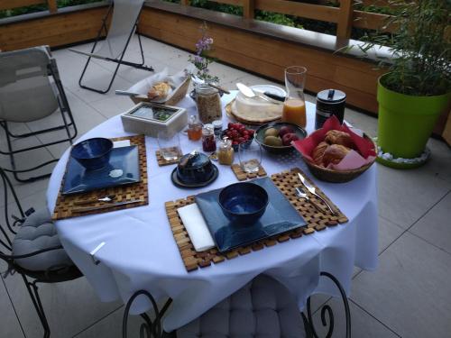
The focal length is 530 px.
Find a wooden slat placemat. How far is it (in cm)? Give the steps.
Location: (291, 196)
Endpoints: (178, 243), (333, 204)
Apparent size = √((333 − 178)² + (243 − 204)²) = 160 px
Actual size ≈ 43.7 cm
Distance = focal length × actual size / apparent size = 530 × 43.7 / 160 = 144.8 cm
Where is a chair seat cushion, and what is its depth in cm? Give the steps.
Location: (38, 241)
Endpoints: (30, 215), (48, 268)
Apparent size = √((48 − 30)² + (268 − 215)²) = 56 px
Actual size ≈ 18.9 cm
Distance = focal length × actual size / apparent size = 530 × 18.9 / 56 = 178.9 cm
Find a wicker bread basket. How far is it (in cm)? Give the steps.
Location: (337, 173)
Endpoints: (313, 174), (373, 162)
Apparent size = √((373 − 313)² + (174 − 162)²) = 61 px
Actual size ≈ 18.1 cm
Distance = focal length × actual size / apparent size = 530 × 18.1 / 61 = 157.3 cm
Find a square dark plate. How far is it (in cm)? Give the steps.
Location: (253, 232)
Endpoints: (206, 222), (299, 214)
Apparent size = √((299 − 206)² + (222 − 214)²) = 93 px
Actual size ≈ 25.3 cm
Distance = focal length × actual size / apparent size = 530 × 25.3 / 93 = 144.2 cm
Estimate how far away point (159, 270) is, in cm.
133.8
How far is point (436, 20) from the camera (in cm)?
228.8
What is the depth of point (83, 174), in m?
1.655
